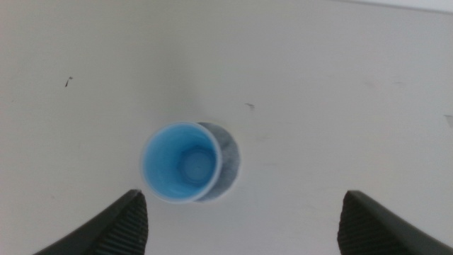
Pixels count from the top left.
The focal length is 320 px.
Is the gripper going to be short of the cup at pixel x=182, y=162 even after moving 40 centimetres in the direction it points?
No.

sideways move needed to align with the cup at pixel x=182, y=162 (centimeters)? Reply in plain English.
The arm's lateral step to align the jaws with the cup at pixel x=182, y=162 is 5.7 centimetres to the left.

